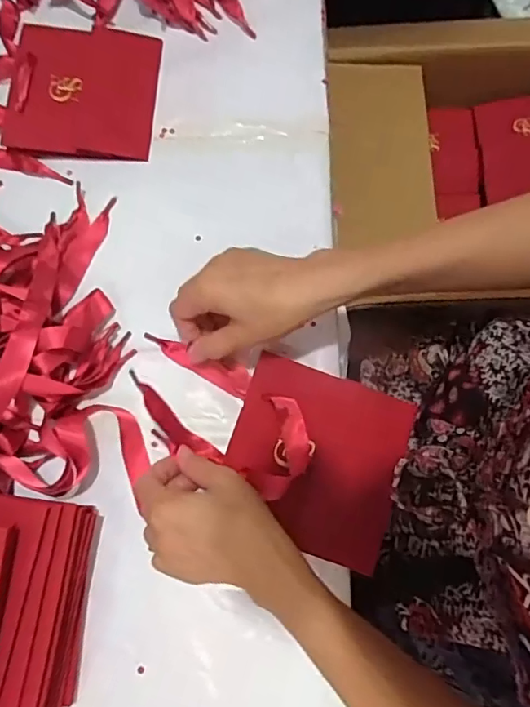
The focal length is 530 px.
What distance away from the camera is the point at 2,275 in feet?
1.514

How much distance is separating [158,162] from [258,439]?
11.24 inches

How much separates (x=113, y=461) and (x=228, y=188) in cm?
27.2

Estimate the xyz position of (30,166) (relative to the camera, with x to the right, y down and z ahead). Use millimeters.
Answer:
(-226, -180, 505)

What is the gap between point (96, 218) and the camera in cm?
49.6

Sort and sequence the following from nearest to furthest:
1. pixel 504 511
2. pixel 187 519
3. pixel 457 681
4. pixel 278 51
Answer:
pixel 504 511, pixel 187 519, pixel 457 681, pixel 278 51

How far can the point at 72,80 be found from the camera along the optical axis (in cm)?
52.1

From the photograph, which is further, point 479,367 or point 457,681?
point 479,367

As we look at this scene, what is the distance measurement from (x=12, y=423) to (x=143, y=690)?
234mm

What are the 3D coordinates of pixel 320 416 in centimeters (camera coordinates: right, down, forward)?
(4.5, 5.2, 43.8)

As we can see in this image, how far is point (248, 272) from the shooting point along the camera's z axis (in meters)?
0.382

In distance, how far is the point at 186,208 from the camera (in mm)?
500

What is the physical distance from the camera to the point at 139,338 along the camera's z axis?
46.4 cm

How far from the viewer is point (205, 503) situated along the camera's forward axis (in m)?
0.362

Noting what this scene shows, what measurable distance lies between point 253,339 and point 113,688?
27.9 cm

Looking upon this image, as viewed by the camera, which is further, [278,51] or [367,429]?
[278,51]

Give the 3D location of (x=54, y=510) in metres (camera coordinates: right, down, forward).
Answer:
(-0.152, 0.113, 0.377)

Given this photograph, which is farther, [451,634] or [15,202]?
[15,202]

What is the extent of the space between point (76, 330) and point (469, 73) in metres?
0.717

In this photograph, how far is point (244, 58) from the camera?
1.766 feet

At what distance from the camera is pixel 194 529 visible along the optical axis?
0.356 metres

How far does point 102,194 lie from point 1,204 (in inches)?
3.74

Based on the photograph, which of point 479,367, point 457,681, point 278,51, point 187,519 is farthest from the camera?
point 278,51
